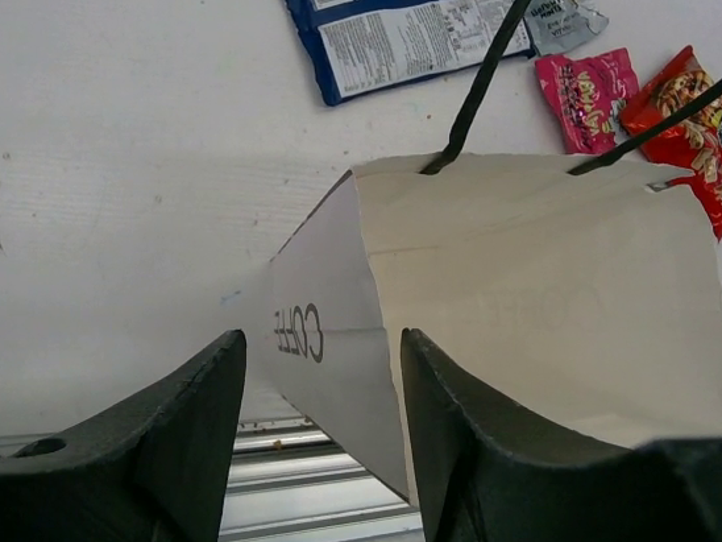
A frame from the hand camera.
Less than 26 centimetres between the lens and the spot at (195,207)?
no

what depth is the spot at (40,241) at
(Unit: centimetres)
31.3 centimetres

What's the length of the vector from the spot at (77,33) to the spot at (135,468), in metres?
0.353 metres

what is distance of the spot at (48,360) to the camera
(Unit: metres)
0.310 metres

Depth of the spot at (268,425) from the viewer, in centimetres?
34.4 centimetres

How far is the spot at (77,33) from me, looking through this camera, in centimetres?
32.7 centimetres

